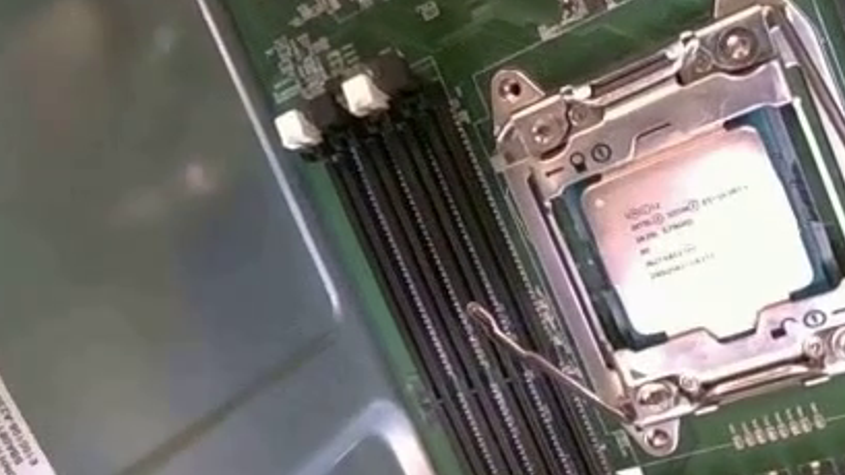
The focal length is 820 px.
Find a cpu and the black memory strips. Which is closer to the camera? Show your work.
Cpu: pixel (699, 226), depth ≈ 18.0 cm
Black memory strips: pixel (426, 252), depth ≈ 20.8 cm
Comparison: 18.0 < 20.8
Closer to the camera: cpu
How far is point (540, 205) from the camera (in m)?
0.20
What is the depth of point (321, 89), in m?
0.21
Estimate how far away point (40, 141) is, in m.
0.15
